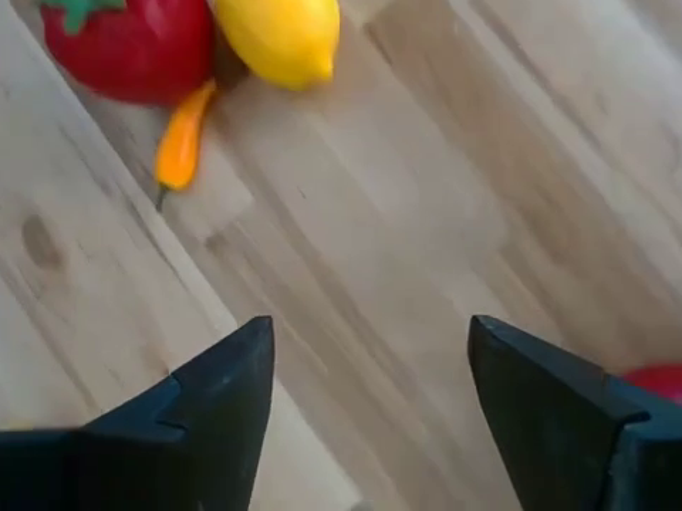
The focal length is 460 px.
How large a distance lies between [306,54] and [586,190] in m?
0.130

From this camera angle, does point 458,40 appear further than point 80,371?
No

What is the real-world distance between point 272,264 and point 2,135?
16.9 centimetres

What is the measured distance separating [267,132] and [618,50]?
0.157m

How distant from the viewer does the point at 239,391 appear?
7.5 cm

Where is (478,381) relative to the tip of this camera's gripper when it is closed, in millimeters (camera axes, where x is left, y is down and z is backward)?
(-20, 9, 8)

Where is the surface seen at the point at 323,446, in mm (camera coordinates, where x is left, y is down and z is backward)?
(8, 90, -216)

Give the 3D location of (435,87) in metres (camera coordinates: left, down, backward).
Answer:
(-0.042, -0.076, -0.207)

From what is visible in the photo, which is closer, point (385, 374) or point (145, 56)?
point (145, 56)

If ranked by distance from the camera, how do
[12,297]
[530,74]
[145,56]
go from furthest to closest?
[12,297], [530,74], [145,56]

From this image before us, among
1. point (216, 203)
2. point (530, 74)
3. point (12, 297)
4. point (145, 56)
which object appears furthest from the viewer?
point (12, 297)

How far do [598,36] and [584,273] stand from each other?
101mm

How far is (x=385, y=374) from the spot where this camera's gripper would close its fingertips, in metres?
0.108

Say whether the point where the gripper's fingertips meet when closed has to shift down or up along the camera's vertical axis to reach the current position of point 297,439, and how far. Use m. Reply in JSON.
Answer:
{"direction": "down", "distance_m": 0.068}

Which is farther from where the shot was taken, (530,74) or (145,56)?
(530,74)

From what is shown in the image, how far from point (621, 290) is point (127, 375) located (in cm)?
23.6

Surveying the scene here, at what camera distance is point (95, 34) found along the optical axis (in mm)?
169

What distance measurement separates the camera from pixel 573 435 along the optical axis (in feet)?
0.224

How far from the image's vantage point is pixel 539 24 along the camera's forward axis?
199 mm

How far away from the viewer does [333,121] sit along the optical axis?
0.215m

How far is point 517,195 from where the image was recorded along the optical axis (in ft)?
0.659

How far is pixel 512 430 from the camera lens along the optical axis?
8.6 centimetres

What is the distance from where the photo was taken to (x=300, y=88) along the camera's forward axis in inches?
7.95

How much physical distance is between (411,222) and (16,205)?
21.1 centimetres

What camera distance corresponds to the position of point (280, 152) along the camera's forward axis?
0.721ft

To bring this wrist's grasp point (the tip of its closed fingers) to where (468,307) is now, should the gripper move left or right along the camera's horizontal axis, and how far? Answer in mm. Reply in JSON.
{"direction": "right", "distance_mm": 47}

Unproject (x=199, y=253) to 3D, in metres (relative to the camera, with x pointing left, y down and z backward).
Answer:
(0.070, -0.001, -0.227)
